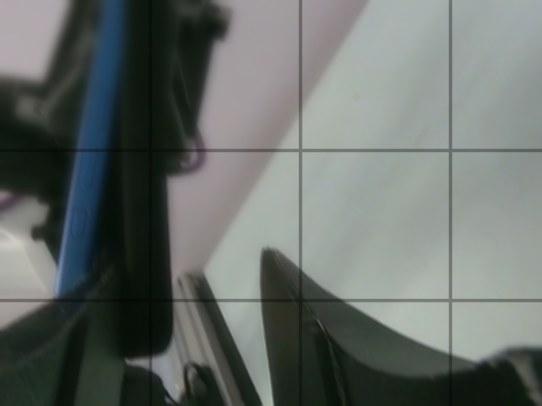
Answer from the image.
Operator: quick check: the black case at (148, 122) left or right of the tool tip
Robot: Left.
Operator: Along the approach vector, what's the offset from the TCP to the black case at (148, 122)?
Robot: 0.011 m.
